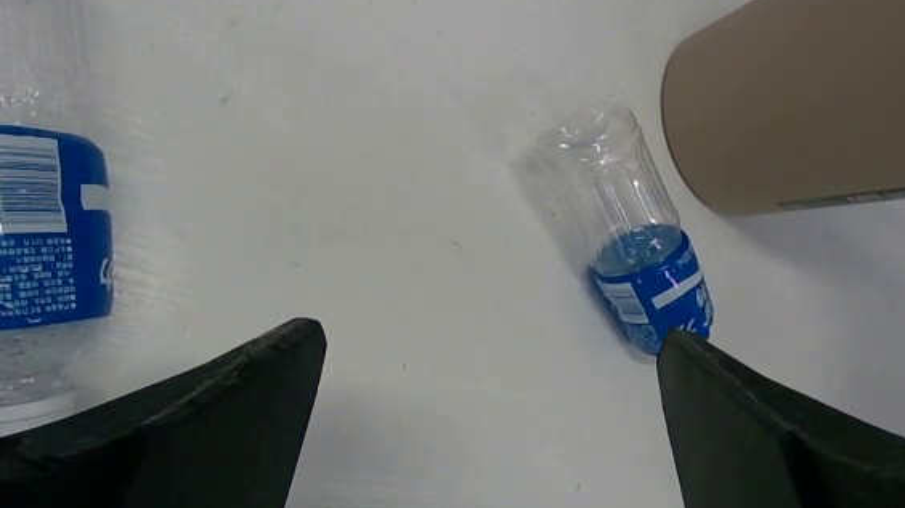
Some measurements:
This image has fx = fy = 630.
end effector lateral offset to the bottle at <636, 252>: right: 79 mm
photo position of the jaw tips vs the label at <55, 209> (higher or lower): lower
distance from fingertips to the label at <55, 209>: 167 mm
